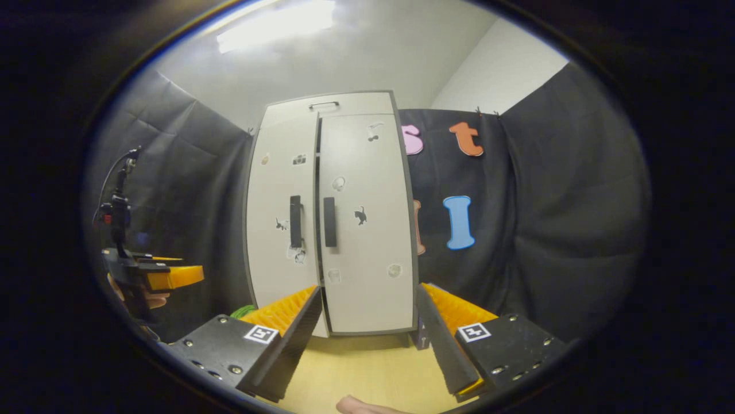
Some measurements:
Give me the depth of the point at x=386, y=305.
18.0in.
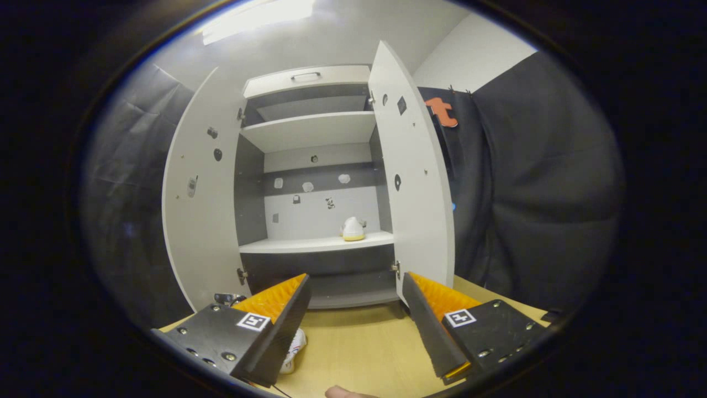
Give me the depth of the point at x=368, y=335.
14.3in.
